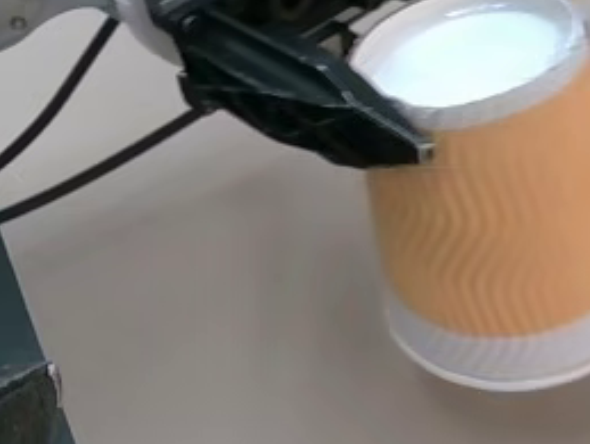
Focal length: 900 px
How far is the surface at x=285, y=23 from me, looking through this camera? Answer in meters. 0.282 m
So how far away from us is the surface at x=486, y=174 in this picture? Answer in meters. 0.225 m
whats closer to the camera the surface at x=397, y=376 or the surface at x=500, y=247 The surface at x=500, y=247
What's the spatial distance between the surface at x=486, y=174 and the surface at x=397, y=376? Answer in meters. 0.087 m
Please tell me the depth of the surface at x=217, y=89 as seen from the camera. Answer in meters. 0.259 m
Say which is nearer to the lens: the surface at x=326, y=399 or the surface at x=572, y=192. The surface at x=572, y=192
